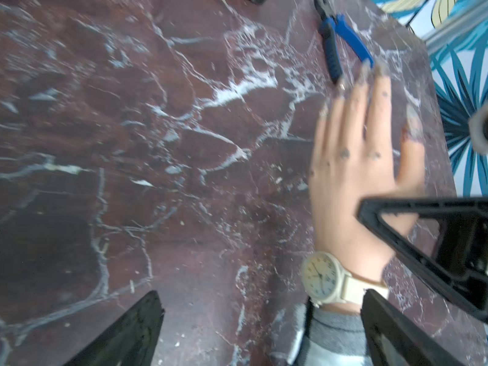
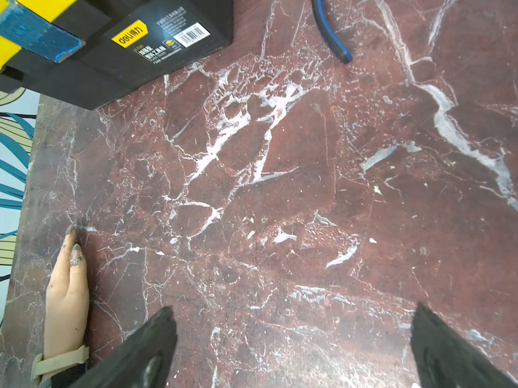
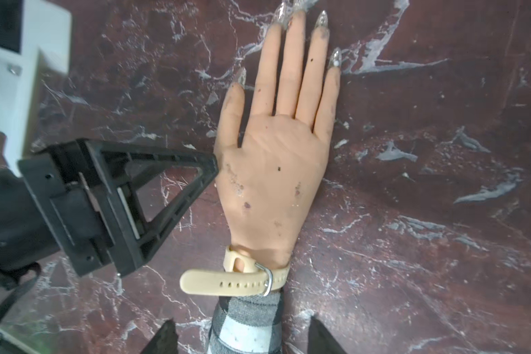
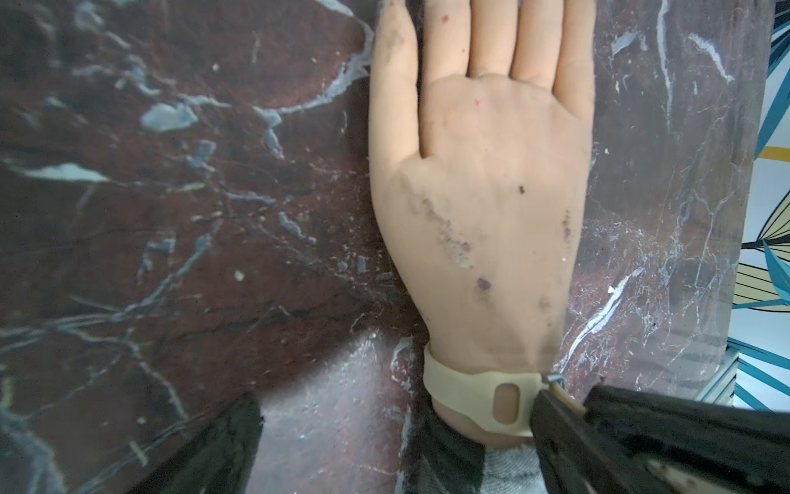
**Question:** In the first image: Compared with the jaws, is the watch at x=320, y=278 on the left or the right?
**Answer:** Right

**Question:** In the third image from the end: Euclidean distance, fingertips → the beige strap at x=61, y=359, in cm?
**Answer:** 40.3 centimeters

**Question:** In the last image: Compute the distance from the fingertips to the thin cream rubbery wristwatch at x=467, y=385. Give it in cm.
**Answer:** 2.9 centimeters

